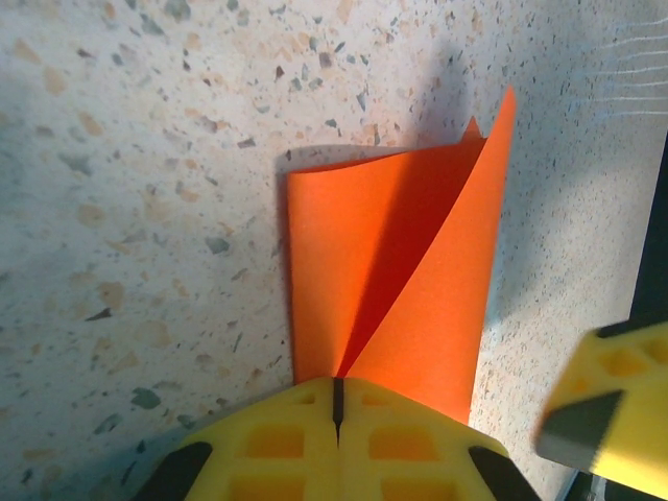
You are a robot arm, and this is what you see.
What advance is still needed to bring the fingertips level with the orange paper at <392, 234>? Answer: 0.023 m.
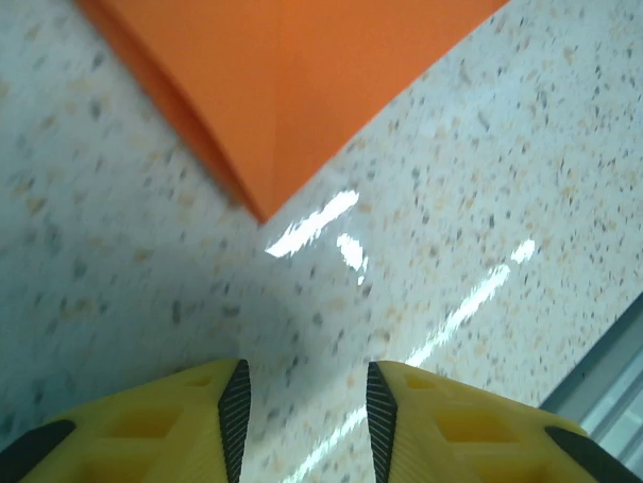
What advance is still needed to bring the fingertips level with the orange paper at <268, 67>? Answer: 0.022 m.
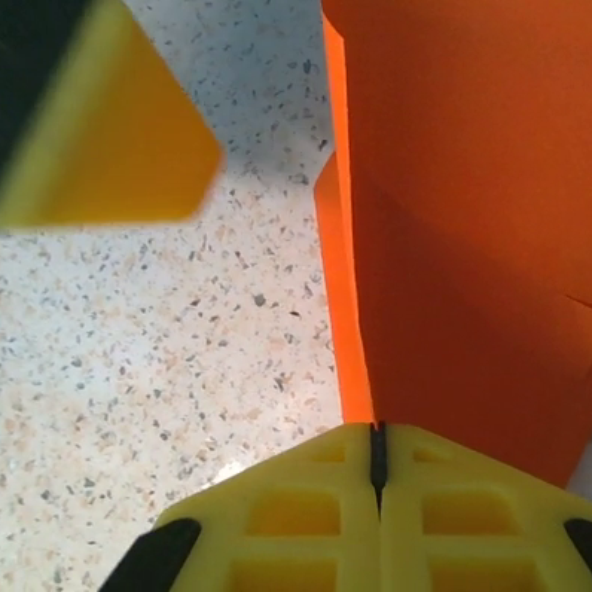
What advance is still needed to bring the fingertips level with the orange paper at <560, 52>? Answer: 0.077 m.
